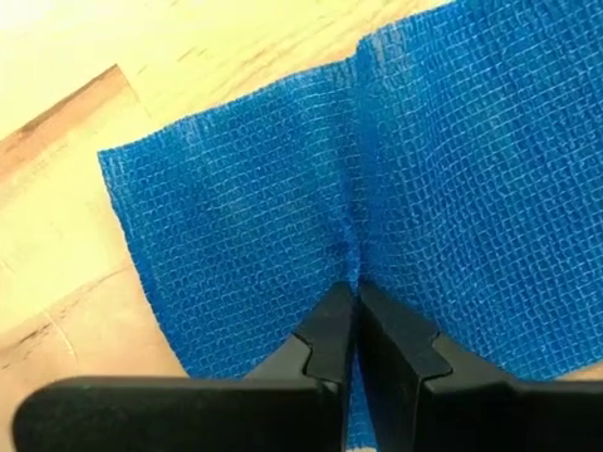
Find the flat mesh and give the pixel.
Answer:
(504, 188)

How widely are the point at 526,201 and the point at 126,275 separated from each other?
0.350 ft

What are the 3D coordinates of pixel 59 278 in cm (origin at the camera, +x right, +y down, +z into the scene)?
(-6.6, 1.4, 11.4)

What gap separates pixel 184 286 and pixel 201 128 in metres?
0.041

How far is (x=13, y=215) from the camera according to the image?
112 mm

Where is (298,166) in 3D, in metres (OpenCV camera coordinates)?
(-0.001, -0.015, 0.103)

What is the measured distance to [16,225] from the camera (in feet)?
0.369

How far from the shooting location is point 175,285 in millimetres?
108

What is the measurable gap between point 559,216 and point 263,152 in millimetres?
76

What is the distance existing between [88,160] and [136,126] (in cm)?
1.6

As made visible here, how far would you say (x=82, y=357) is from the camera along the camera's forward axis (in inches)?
4.60

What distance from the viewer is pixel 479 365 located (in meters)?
0.061

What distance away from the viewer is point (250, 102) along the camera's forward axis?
10.2cm

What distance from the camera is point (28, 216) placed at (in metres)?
0.112

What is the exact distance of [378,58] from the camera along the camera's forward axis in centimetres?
9.7
